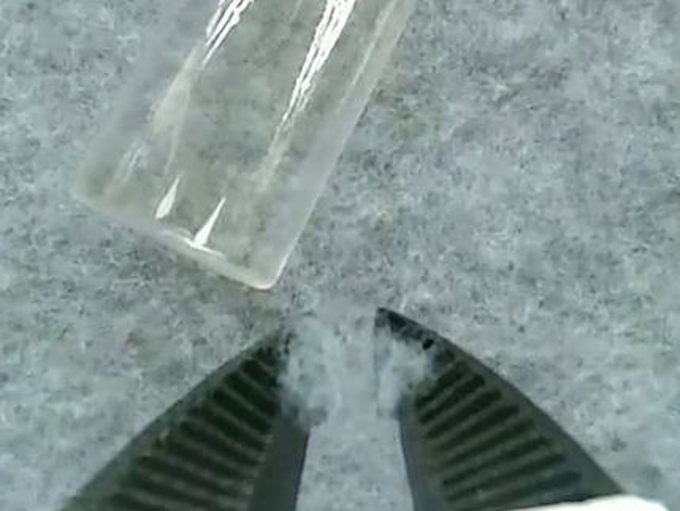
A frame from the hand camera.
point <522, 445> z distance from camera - 9.7 cm
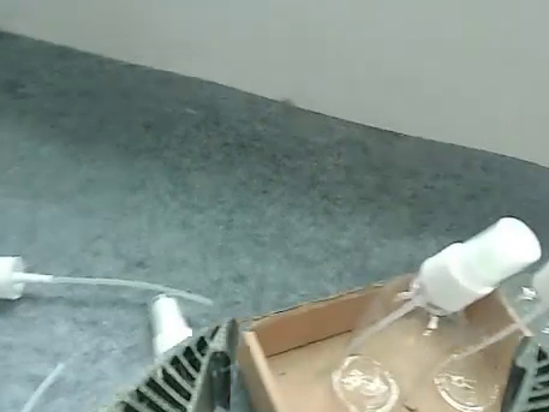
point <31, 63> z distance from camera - 43.1 cm
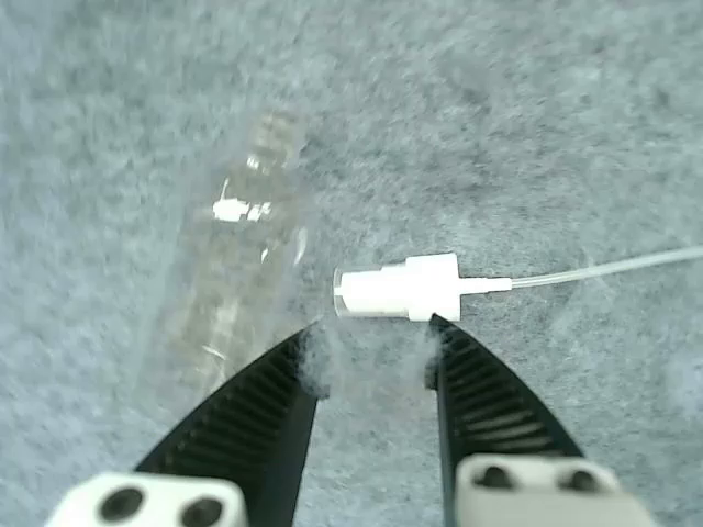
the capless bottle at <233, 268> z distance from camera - 18.1 cm
